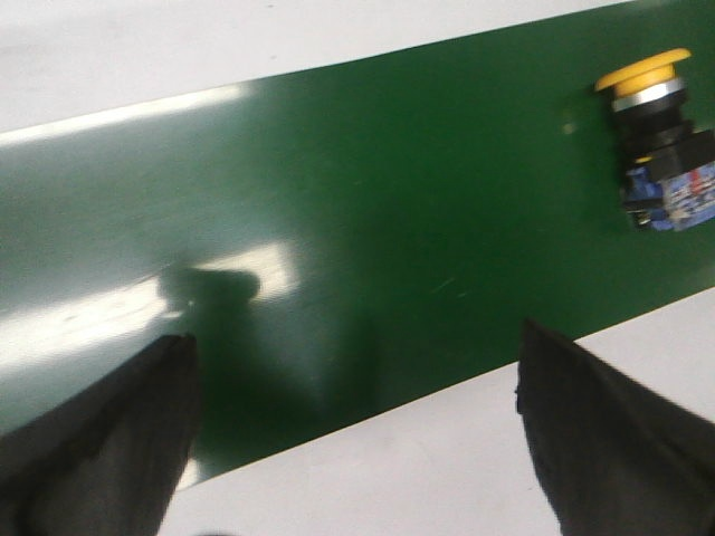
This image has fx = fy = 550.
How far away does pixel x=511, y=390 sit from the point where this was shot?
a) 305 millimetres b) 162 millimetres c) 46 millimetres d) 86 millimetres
a
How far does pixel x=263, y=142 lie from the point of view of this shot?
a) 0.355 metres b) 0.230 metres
b
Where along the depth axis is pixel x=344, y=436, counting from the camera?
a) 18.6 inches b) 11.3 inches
b
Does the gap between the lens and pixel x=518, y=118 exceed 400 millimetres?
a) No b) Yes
a
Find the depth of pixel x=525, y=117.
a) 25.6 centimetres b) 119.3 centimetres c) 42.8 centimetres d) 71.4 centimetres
a
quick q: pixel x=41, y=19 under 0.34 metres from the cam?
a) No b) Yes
b
